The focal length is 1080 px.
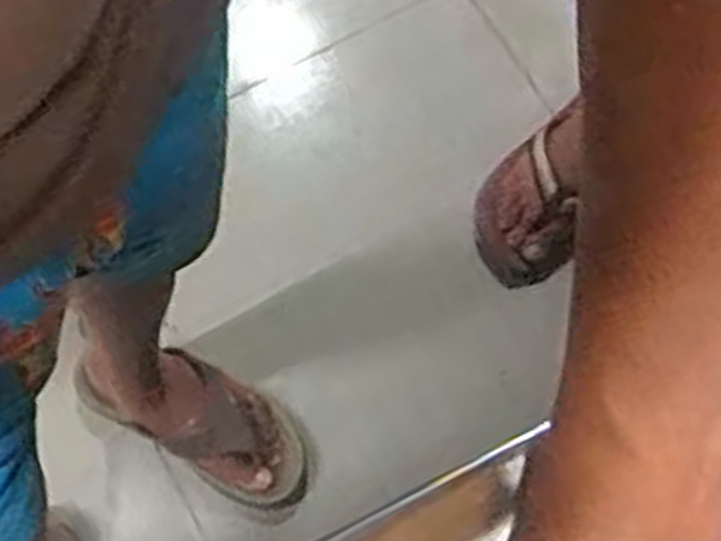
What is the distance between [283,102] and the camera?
4.353ft

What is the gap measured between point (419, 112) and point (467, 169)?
10.5 centimetres

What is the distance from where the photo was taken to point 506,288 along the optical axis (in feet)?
4.01

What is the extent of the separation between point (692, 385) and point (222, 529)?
0.92 m

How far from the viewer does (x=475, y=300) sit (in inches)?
48.39

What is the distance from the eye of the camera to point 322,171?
1304 millimetres

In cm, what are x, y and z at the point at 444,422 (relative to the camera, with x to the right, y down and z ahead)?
(9.2, 16.8, 117.8)

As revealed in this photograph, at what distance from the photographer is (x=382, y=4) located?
54.47 inches

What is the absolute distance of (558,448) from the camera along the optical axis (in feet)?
0.97

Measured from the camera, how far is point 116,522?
1.12 metres

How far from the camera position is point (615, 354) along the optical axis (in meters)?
0.27

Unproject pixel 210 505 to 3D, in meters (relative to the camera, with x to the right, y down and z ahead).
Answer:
(-0.161, 0.252, 1.137)

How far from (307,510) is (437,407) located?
0.18 metres

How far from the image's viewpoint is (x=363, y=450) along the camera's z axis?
116.7cm

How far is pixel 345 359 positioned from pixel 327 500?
0.16m

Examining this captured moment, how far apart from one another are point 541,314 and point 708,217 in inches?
38.03

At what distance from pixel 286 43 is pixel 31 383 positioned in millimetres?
861

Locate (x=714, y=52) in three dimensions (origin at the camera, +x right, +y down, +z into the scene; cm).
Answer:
(7.3, -4.5, 22.9)
